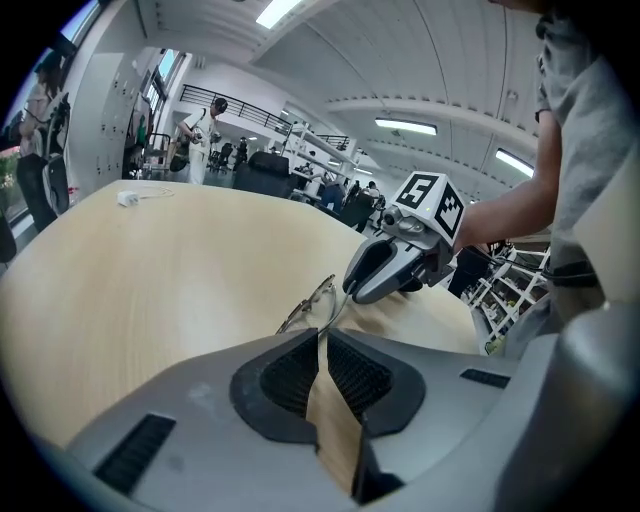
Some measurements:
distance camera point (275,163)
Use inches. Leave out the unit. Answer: 45.5
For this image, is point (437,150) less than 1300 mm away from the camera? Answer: No
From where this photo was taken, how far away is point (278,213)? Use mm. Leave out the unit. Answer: 543
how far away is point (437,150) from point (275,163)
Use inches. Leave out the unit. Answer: 160.9
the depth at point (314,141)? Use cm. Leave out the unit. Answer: 308.8
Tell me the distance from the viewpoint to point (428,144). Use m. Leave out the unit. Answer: 2.788
